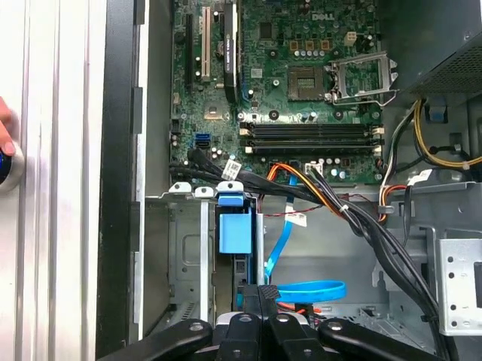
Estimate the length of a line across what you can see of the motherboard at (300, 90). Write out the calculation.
True span: about 24.1 cm
Edge pixels: (173, 86), (386, 93)
Span in pixels = sqrt((386 - 173)^2 + (93 - 86)^2) = 213 px
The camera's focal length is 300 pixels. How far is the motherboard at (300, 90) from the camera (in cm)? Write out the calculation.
Distance = focal length * true span / span in pixels = 300 * 24.1 / 213 = 33.9 cm
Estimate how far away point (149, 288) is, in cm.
26.7
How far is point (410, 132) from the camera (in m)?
0.35
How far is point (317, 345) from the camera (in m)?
0.09
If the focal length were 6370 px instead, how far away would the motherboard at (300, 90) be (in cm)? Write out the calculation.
Distance = focal length * true span / span in pixels = 6370 * 24.1 / 213 = 720.7 cm
